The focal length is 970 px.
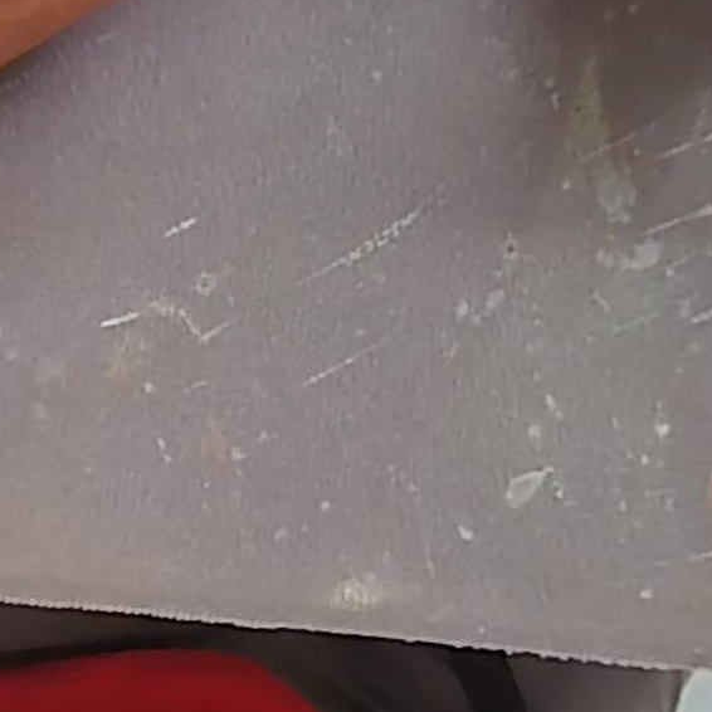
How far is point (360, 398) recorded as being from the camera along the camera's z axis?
0.13 metres

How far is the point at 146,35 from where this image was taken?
124mm

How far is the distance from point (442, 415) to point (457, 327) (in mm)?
12

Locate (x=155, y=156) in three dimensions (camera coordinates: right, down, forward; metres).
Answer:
(-0.027, -0.027, 0.126)

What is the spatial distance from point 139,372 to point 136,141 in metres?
0.03

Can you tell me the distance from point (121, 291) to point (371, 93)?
4.3cm

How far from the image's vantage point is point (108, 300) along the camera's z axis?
12.5 cm

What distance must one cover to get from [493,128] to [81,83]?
56mm

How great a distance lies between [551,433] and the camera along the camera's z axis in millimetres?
139

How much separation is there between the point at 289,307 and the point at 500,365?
0.097 feet

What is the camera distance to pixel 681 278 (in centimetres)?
14.0

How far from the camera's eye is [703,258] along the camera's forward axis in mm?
141

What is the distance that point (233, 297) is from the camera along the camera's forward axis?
12.9 cm

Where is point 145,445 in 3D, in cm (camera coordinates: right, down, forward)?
(-2.8, 1.2, 12.8)

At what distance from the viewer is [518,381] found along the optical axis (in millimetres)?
137

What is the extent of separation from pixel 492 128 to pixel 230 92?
0.118ft

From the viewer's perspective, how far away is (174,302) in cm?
12.7

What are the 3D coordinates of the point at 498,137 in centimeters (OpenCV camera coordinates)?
(1.9, -3.0, 13.4)
